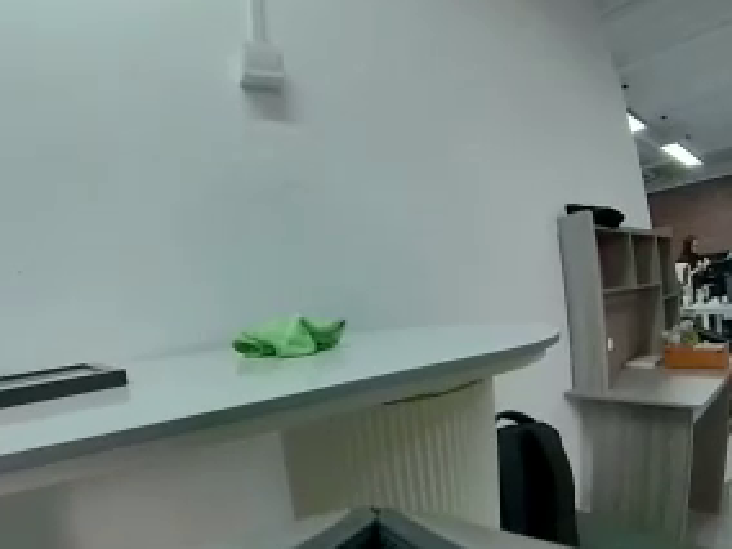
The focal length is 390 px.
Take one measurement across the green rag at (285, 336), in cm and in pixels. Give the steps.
Actual span ≈ 12.9 cm
Endpoints: (238, 336), (341, 336)
Apparent span = 341 - 238 = 103 px
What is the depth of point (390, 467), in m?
0.380
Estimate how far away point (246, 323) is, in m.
0.706
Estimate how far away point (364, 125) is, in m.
0.846
